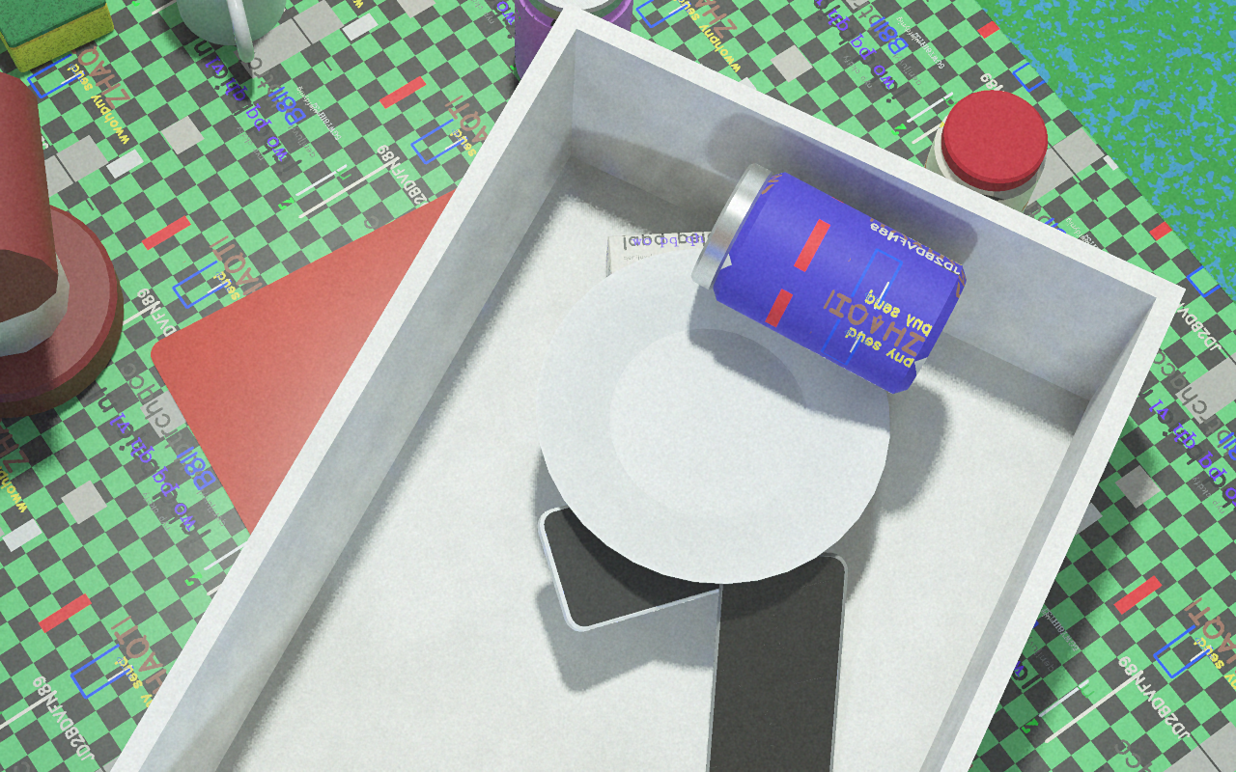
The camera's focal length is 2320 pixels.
Prompt: Who's closer to the camera, the jar located at [829, 277] or pixel [125, 4]?
Response: the jar located at [829, 277]

Prompt: What's the distance from my viewpoint to the plate located at [703, 429]? Report lengths in meters.
Response: 1.40 metres

Prompt: Let me know how far beyond pixel [172, 735] pixel [926, 574] sits along the viewing direction. Report lengths in meters.
Response: 0.20 metres

Prompt: Need depth of pixel [298, 649] from the camera. Report lengths in meters.
Response: 1.41 metres

Prompt: camera to pixel [1042, 378] distance pls
Report lengths in meters.
Response: 1.49 metres

